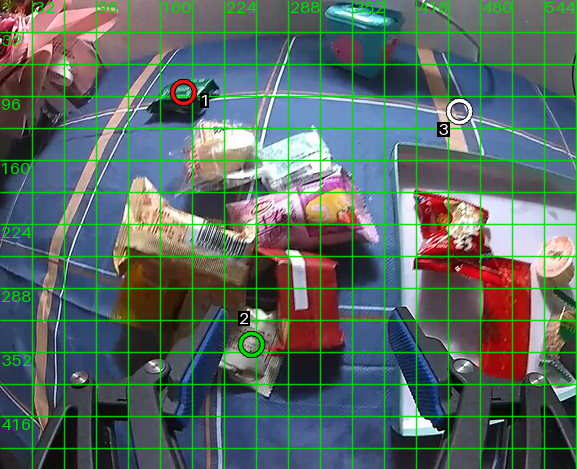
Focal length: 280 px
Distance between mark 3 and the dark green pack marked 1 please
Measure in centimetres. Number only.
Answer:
33.3
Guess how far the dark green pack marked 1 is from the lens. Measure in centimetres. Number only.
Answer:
28.5
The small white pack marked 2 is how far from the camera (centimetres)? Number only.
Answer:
18.5
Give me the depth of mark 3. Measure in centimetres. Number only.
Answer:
27.2
